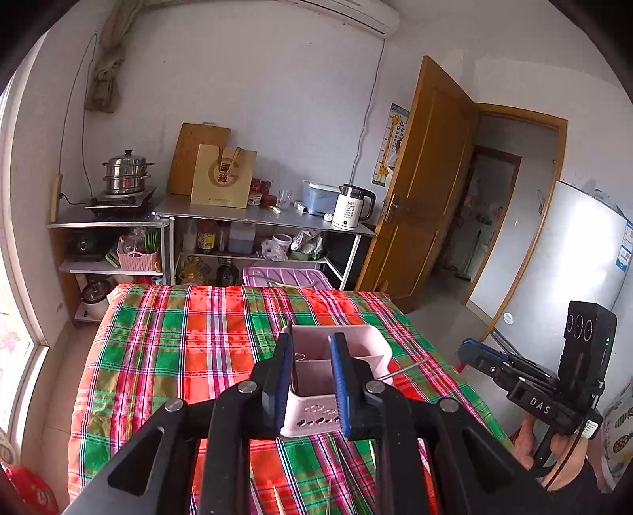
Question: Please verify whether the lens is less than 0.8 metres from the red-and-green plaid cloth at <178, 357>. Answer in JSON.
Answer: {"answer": true}

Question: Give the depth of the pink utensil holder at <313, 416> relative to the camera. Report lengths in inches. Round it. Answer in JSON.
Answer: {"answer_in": 11}

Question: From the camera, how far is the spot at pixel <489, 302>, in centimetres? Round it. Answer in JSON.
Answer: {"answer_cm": 236}

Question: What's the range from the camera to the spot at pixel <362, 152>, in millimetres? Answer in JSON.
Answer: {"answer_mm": 1576}

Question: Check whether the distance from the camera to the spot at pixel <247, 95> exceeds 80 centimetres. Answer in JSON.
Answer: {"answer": true}

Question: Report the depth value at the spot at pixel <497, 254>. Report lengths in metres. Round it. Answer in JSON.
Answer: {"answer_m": 2.26}

